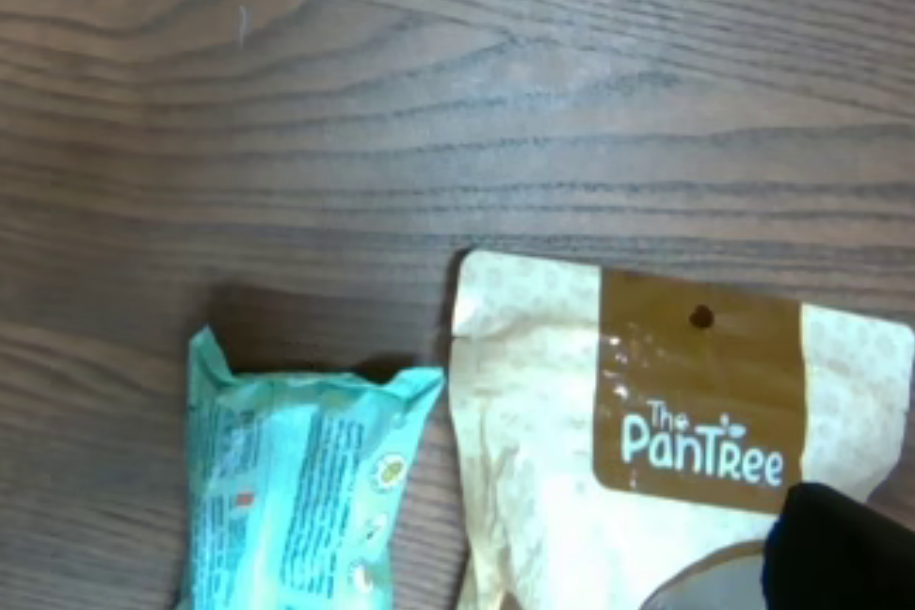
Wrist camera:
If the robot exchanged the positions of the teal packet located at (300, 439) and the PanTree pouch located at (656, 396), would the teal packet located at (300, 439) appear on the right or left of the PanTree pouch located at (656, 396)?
Right.

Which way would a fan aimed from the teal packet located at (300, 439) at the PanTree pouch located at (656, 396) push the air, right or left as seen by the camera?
Right.

